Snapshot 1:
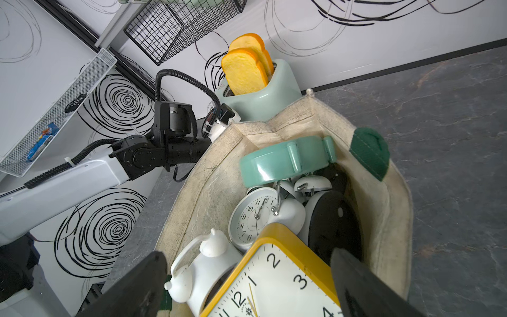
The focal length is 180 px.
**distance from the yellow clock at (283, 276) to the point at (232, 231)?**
It comes to 14.0 cm.

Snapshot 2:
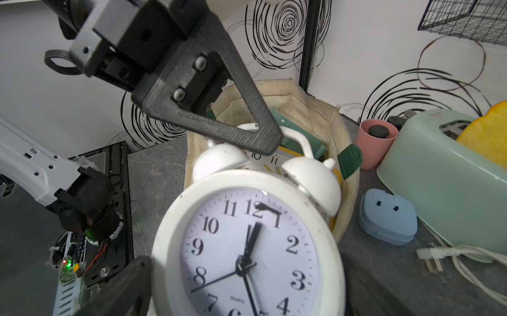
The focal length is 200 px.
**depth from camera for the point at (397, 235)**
About 38.1 cm.

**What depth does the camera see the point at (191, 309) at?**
Somewhere near 9.2 cm.

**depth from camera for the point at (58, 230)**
It's roughly 42.1 cm from the lens.

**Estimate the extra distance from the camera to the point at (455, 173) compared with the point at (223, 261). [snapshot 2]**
About 25.4 cm further away.

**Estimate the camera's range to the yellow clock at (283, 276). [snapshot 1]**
The camera is 15.5 cm from the yellow clock at (283, 276).

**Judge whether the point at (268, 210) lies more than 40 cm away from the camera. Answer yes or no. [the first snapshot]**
No.

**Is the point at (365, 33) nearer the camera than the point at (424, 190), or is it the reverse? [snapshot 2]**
the point at (424, 190)

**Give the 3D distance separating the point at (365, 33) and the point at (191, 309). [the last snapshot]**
It's about 76.8 cm.

